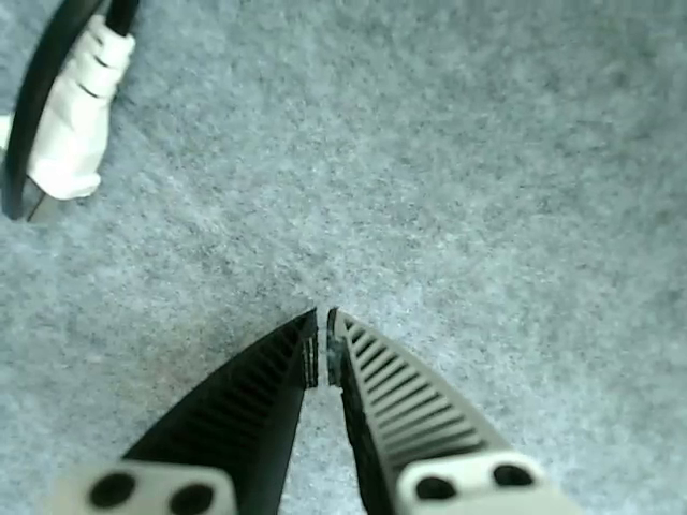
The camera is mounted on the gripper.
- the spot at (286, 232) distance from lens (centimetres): 13.2
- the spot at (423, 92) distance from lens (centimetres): 11.5
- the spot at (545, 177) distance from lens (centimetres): 12.3
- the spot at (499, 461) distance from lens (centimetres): 7.7
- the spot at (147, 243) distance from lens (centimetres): 13.4
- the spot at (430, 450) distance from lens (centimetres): 8.2
